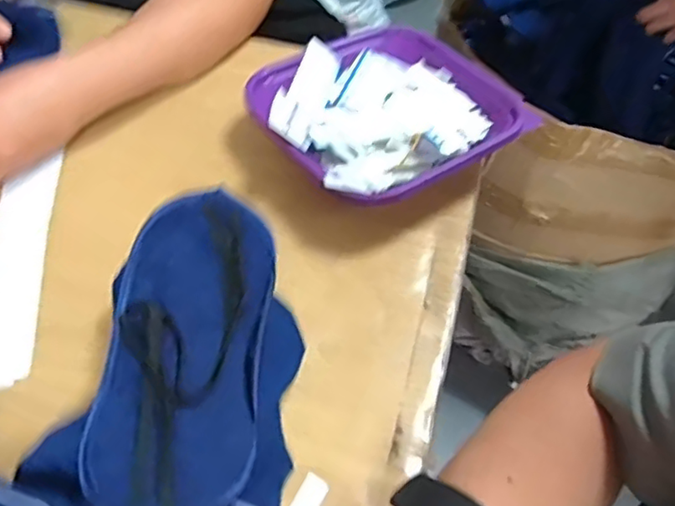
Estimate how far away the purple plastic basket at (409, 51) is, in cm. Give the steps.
Endpoints: (245, 86), (537, 124)
Physical size: about 24.3 cm
Size in the image = sqrt((537 - 245)^2 + (124 - 86)^2) = 294 px
Focal length: about 610 px
Depth = focal length * physical size / size in the image = 610 * 24.3 / 294 = 50.4 cm
